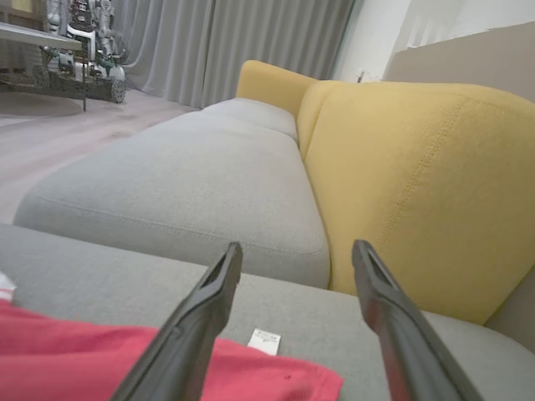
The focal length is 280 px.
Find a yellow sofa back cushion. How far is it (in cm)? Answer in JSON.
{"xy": [427, 186], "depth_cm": 40.1}
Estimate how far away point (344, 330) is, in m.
0.297
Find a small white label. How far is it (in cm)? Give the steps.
Position in the image: (265, 341)
Endpoints: (251, 337), (278, 346)
Apparent span = √((278 − 251)² + (346 − 337)²) = 28 px
Physical span ≈ 2.6 cm
Distance from the camera = focal length × physical span / apparent span = 280 × 2.6 / 28 = 26.0 cm
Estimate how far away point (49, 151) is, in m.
1.311
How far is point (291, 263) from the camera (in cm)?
49.3
